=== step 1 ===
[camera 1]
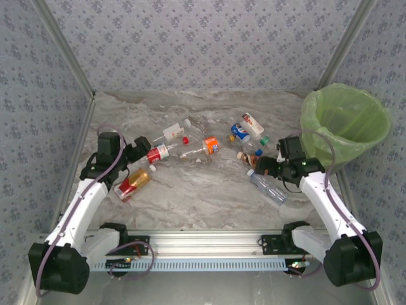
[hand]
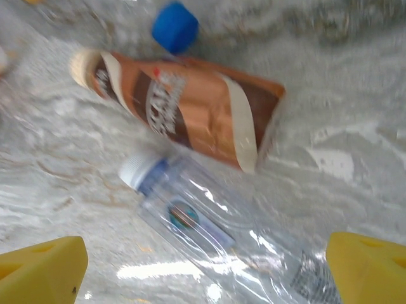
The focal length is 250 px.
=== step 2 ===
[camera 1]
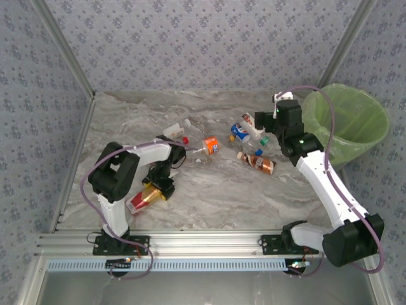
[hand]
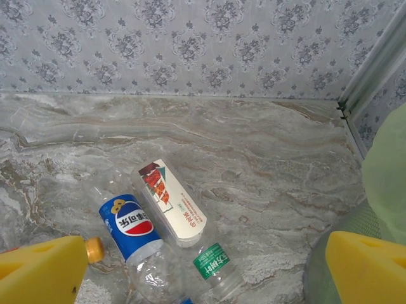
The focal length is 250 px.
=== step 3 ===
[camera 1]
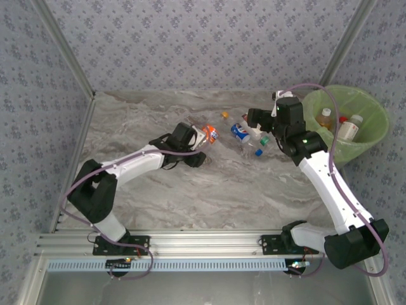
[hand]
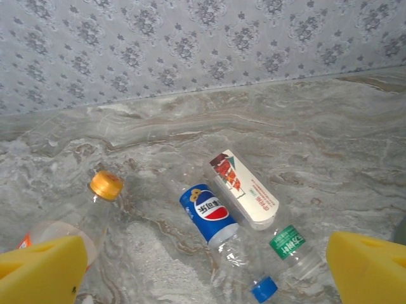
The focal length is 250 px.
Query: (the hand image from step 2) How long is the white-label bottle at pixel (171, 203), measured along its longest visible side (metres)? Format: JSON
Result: {"estimate_m": 0.123}
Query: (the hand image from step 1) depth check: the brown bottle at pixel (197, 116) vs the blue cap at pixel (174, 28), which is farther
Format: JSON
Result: {"estimate": "blue cap"}
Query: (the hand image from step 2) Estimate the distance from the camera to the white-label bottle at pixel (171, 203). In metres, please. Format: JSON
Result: {"estimate_m": 0.322}
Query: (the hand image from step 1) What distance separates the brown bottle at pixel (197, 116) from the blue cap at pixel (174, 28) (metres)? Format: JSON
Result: {"estimate_m": 0.067}
